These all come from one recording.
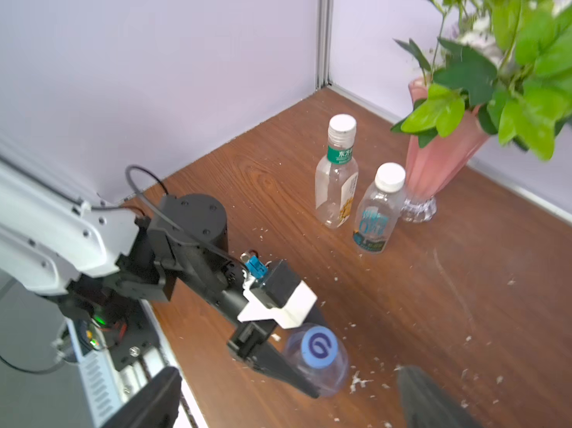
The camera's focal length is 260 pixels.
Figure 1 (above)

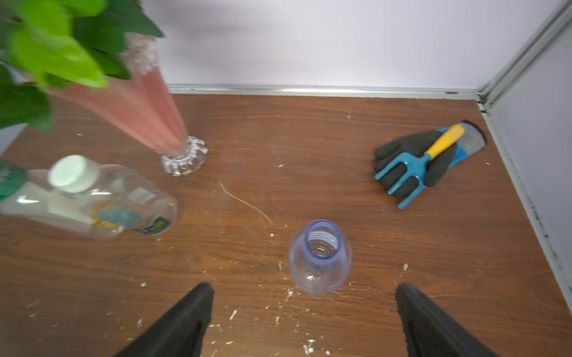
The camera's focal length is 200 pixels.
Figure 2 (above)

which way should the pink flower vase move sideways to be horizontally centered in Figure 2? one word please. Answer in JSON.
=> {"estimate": "right"}
